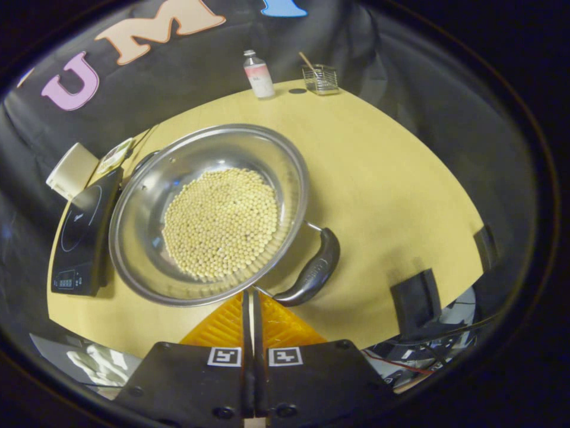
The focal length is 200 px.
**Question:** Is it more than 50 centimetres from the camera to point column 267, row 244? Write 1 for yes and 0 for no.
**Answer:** 0

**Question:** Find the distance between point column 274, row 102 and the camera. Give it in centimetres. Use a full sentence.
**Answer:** Point column 274, row 102 appears at a camera distance of 43.8 centimetres.

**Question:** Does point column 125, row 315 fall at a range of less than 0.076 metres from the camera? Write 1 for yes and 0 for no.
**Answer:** 0

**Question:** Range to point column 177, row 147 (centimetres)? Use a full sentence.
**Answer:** The range from the camera to point column 177, row 147 is 25.9 centimetres.

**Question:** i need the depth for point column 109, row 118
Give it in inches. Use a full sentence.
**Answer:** In camera coordinates, point column 109, row 118 has a depth of 15.1 inches.

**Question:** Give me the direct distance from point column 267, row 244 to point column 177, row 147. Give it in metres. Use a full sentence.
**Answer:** Point column 267, row 244 and point column 177, row 147 sit about 0.230 metres from each other.

